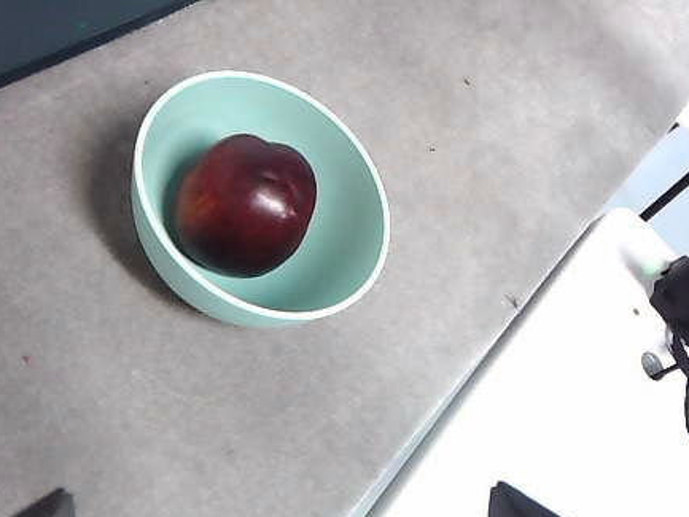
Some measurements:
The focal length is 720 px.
To pick up the red apple, how wide is it across? No need to be exact.
Answer: I'd estimate 58 mm.
In this picture, how far from the camera is the bowl? No need to be exact.
Answer: 340 mm, roughly.
Tell me how far into the scene the red apple sits, measured from the camera. No need to be exact.
Answer: Somewhere near 303 mm.
